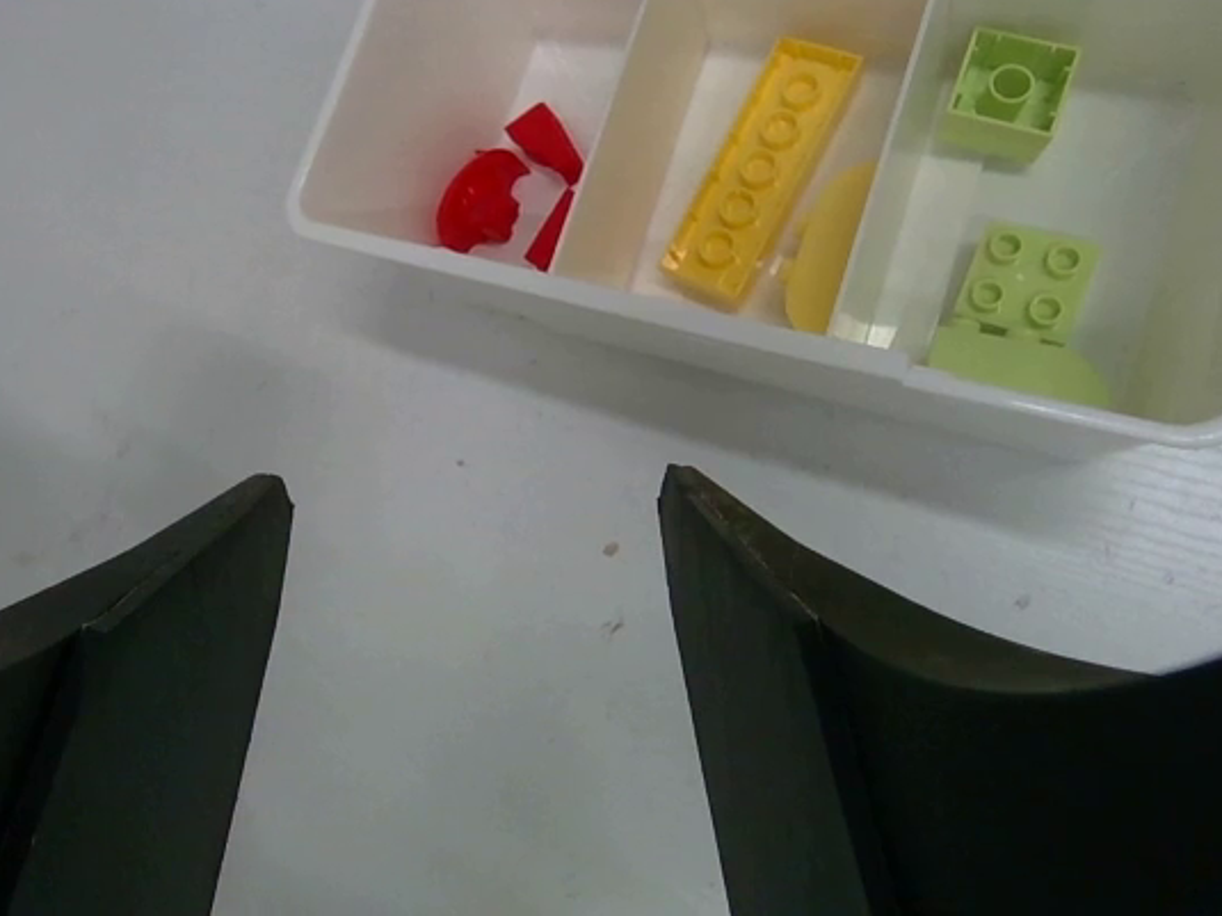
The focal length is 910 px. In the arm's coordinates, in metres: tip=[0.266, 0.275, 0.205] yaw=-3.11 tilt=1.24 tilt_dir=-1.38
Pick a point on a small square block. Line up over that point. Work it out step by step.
Small square block: pixel (1010, 92)
Where the gripper would land: (716, 587)
Offset right in the image ~ 0.112 m
Offset up in the image ~ 0.146 m
Image right, in the arm's axes = (cos(yaw), sin(yaw)) = (cos(-3.11), sin(-3.11)) = (-1.000, -0.032)
Image up, in the arm's axes = (-sin(yaw), cos(yaw)) = (0.032, -1.000)
Move = offset right * image right + offset up * image up = 0.112 * (-1.000, -0.032) + 0.146 * (0.032, -1.000) = (-0.107, -0.150) m
Goal = tip + move = (0.266, 0.275) + (-0.107, -0.150) = (0.159, 0.125) m
Length of the move = sqrt((-0.107)**2 + (-0.150)**2) = 0.184 m
Lined up before moving (within 0.02 m)? 0.184 >= 0.02, so no
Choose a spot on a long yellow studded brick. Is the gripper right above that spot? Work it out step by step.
Long yellow studded brick: pixel (766, 161)
Where the gripper would land: (716, 587)
Offset right in the image ~ 0.035 m
Offset up in the image ~ 0.143 m
Image right, in the arm's axes = (cos(yaw), sin(yaw)) = (cos(-3.11), sin(-3.11)) = (-1.000, -0.032)
Image up, in the arm's axes = (-sin(yaw), cos(yaw)) = (0.032, -1.000)
Move = offset right * image right + offset up * image up = 0.035 * (-1.000, -0.032) + 0.143 * (0.032, -1.000) = (-0.030, -0.144) m
Goal = tip + move = (0.266, 0.275) + (-0.030, -0.144) = (0.236, 0.131) m
Length of the move = sqrt((-0.030)**2 + (-0.144)**2) = 0.147 m
Lined up (within 0.02 m)? 0.147 >= 0.02, so no
